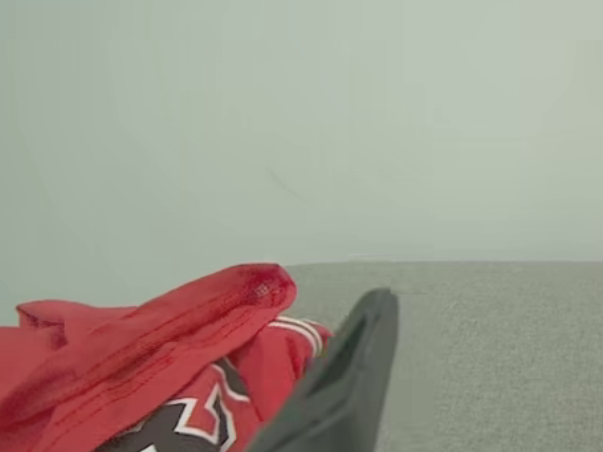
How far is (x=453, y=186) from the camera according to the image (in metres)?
0.65

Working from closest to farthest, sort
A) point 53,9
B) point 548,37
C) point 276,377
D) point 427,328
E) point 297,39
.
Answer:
point 276,377 < point 427,328 < point 548,37 < point 297,39 < point 53,9

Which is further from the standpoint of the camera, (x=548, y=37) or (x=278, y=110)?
(x=278, y=110)

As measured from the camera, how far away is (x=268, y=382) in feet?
1.03

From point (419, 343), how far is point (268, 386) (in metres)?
0.10

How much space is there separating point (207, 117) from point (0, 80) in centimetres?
22.3

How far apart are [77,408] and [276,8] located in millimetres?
470

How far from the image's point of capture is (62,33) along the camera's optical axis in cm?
75.1

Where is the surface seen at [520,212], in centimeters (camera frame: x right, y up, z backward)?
(21.5, 1.6, -62.7)

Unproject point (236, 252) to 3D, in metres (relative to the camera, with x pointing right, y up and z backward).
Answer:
(-0.065, -0.030, -0.765)

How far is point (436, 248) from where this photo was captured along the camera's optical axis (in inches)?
26.47

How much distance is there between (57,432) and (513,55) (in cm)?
48.0

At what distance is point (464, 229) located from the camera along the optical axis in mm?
656

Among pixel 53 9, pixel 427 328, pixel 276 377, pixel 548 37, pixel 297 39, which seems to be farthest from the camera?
pixel 53 9

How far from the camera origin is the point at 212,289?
0.36m

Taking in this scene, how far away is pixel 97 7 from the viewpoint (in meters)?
0.73

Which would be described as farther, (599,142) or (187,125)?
(187,125)

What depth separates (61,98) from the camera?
779 millimetres

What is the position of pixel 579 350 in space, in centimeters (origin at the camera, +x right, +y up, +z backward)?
(15.1, -6.8, -33.1)

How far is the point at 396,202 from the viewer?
67.5 centimetres

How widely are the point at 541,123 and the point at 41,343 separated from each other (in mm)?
461

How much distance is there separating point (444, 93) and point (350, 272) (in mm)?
216

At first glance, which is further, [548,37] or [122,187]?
[122,187]
